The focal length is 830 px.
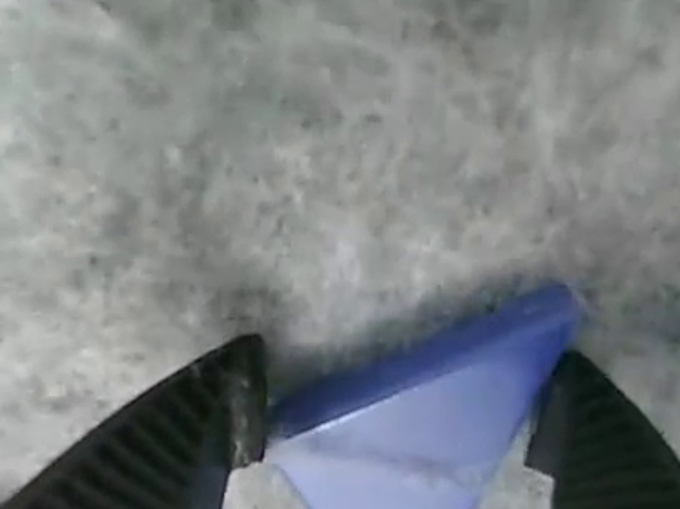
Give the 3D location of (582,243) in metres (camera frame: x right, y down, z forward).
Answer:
(0.030, -0.001, 0.104)

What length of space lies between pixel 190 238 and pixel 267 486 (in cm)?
4.4

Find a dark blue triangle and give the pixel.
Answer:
(422, 460)

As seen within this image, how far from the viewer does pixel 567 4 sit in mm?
88

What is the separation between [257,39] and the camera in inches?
3.55

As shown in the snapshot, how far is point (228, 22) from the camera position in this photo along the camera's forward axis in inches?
3.51

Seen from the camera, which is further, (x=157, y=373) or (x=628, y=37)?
(x=157, y=373)

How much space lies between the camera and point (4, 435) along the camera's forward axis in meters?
0.121

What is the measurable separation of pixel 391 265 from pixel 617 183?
29 mm

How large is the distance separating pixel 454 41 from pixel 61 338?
65 mm

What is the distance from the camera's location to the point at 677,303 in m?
0.109

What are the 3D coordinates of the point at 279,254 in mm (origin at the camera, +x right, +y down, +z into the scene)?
(-8, 0, 105)

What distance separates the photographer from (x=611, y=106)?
95 mm

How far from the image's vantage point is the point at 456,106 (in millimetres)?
94

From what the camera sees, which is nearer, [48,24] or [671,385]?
[48,24]

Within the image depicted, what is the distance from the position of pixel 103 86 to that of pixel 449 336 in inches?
2.12

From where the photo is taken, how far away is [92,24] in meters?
0.089
